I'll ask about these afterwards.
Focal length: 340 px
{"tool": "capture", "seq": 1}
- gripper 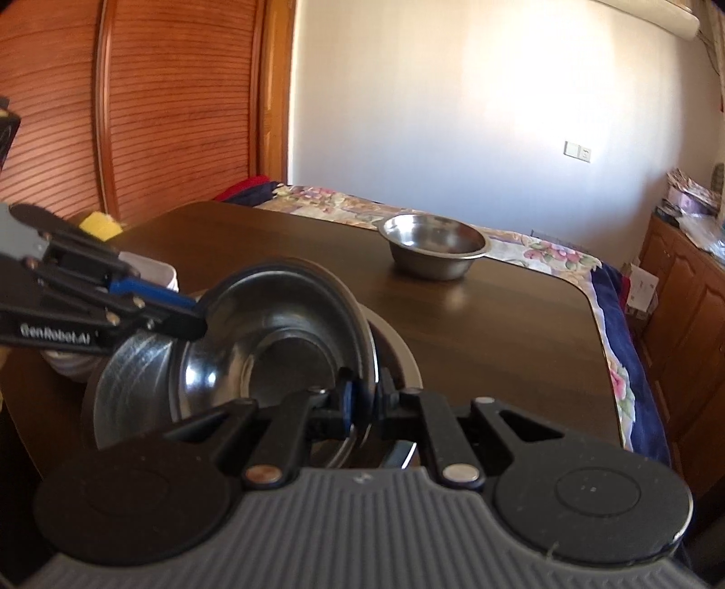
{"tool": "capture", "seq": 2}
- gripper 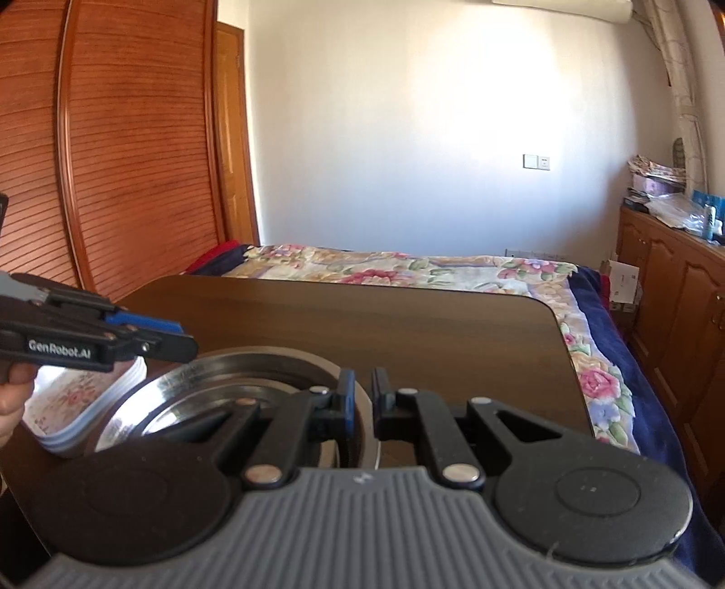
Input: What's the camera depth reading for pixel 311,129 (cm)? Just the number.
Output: 198
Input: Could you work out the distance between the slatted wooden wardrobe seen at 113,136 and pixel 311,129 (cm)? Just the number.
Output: 143
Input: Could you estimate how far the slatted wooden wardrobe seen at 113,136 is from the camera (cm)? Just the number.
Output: 76
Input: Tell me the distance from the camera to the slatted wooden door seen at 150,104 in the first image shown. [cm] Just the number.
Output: 75
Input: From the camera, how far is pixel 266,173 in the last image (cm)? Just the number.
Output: 220
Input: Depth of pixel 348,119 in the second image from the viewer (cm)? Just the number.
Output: 188
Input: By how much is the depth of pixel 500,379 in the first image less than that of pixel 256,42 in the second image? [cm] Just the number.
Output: 156
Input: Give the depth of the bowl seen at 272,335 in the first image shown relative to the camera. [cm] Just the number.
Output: 17
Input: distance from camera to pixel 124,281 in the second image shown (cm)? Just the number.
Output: 91
